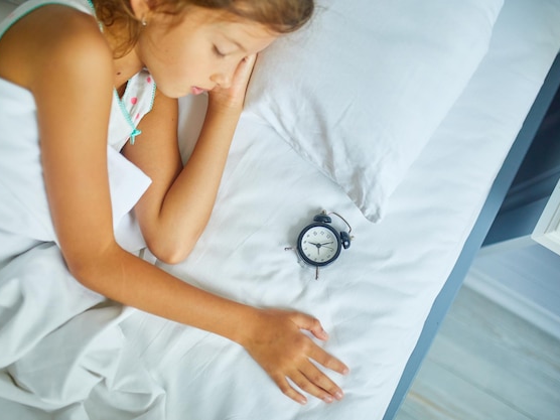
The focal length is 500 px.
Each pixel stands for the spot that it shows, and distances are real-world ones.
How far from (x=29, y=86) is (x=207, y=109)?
364mm

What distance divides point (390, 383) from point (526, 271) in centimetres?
71

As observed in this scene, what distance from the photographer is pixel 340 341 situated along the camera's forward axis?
35.7 inches

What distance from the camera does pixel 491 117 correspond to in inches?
41.0

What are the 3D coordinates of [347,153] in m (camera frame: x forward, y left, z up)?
(0.93, -0.12, 0.10)

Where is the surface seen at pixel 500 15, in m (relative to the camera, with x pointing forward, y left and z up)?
(1.08, -0.47, 0.41)

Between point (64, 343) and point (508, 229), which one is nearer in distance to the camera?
point (64, 343)

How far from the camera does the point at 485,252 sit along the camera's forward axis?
1308 mm

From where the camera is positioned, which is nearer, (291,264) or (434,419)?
(291,264)

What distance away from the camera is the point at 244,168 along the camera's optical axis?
1.03 metres

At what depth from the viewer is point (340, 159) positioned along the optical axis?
938 millimetres

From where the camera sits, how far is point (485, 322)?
1.55m

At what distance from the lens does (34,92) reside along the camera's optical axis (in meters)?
0.73

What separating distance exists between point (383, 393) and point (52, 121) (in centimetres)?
71

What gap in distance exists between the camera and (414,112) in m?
0.90

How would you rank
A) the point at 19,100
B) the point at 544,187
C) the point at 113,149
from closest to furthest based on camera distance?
the point at 19,100, the point at 113,149, the point at 544,187

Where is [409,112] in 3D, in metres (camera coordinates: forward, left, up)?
(0.90, -0.23, 0.17)

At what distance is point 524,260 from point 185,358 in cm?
98

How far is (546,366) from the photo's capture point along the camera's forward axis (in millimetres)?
1520

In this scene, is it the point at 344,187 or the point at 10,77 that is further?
the point at 344,187

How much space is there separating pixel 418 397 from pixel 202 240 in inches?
33.1

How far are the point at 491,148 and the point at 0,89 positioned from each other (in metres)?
0.89

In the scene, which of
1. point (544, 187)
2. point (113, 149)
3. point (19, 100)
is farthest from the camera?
point (544, 187)
